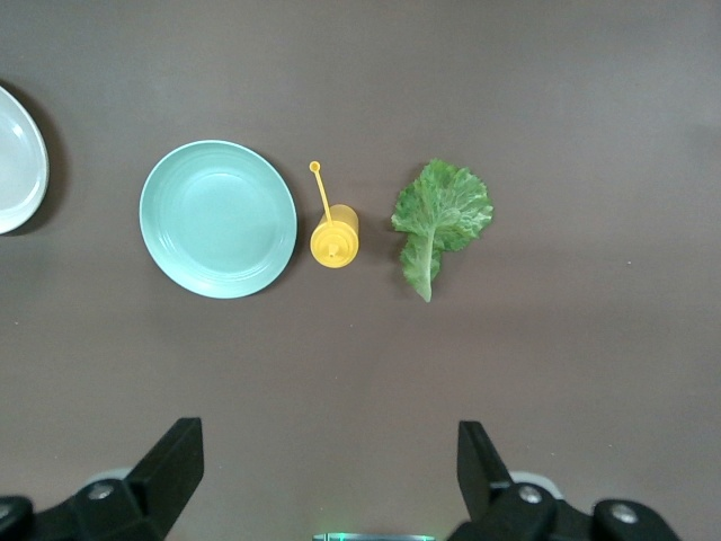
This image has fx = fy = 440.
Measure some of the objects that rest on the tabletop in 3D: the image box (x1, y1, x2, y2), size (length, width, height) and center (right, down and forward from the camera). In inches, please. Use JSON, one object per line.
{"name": "yellow plastic cup", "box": [310, 161, 359, 268], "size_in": [3.9, 1.9, 6.1], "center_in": [-1.1, -2.8, 19.2]}
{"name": "green lettuce leaf", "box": [391, 159, 493, 302], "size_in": [6.0, 4.2, 1.4], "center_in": [3.6, -2.3, 21.6]}
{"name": "turquoise plate", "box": [140, 141, 297, 299], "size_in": [7.7, 7.6, 0.9], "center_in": [-7.0, -2.5, 22.0]}

